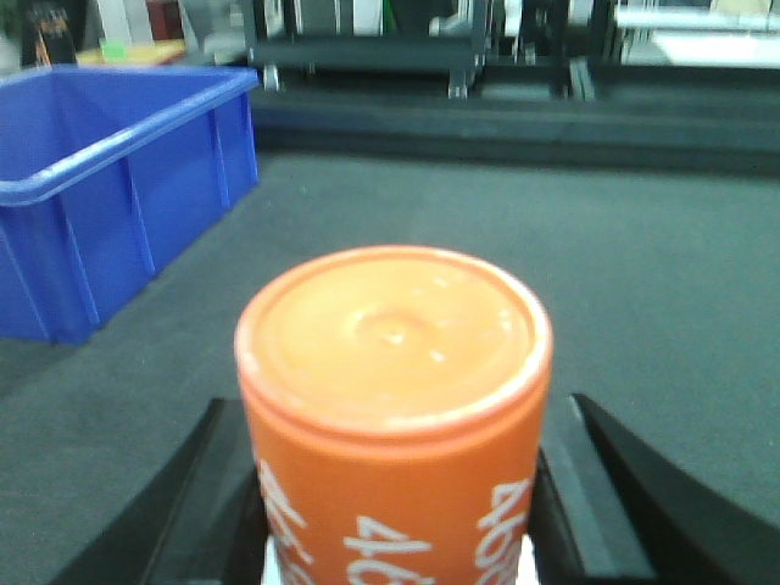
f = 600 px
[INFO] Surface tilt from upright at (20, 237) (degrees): 0
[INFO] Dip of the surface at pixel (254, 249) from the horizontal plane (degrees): 0
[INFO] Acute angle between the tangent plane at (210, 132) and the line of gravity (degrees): 3
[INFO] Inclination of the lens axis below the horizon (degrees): 32
